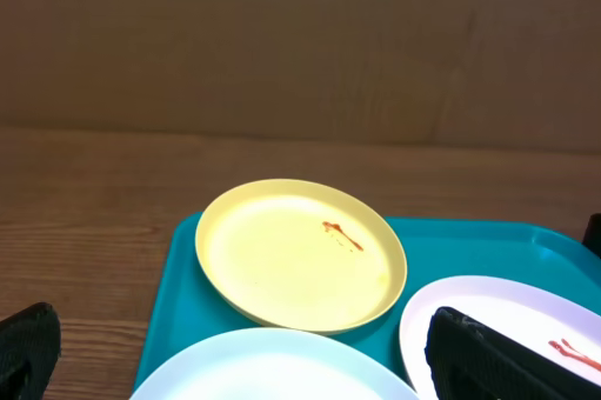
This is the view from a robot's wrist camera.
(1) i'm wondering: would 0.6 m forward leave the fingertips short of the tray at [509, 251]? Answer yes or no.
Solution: No
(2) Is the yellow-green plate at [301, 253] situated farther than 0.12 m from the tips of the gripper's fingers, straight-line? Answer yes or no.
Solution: Yes
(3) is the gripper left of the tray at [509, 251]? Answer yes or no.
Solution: Yes
